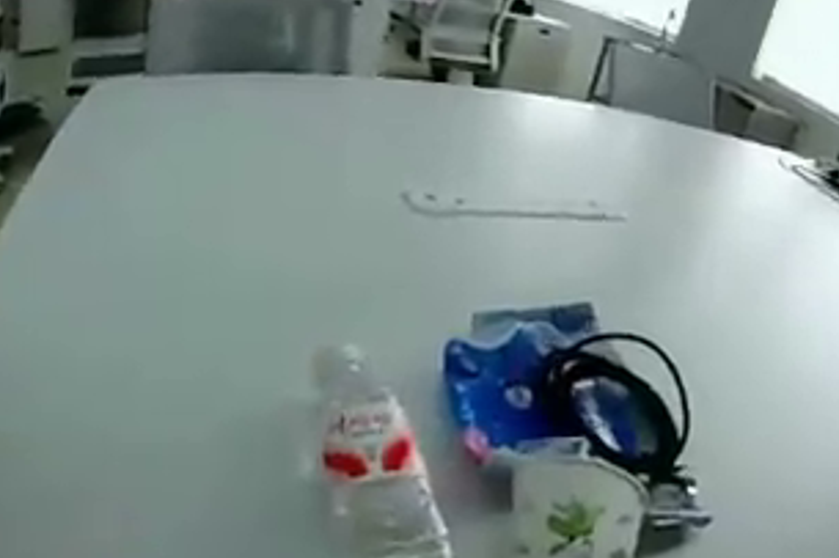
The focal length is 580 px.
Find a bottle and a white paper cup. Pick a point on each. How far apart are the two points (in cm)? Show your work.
Bottle: at (380, 496), depth: about 26.3 cm
White paper cup: at (576, 504), depth: about 27.0 cm
Gap in the image plane: about 9.2 cm
Depth gap = 27.0 - 26.3 = 0.7 cm
Straight-line distance = sqrt(gap in the image plane^2 + depth gap^2) = sqrt(9.2^2 + 0.7^2) = 9.2 cm
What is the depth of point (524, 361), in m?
0.392
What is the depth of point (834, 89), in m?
2.251
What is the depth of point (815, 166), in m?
1.651
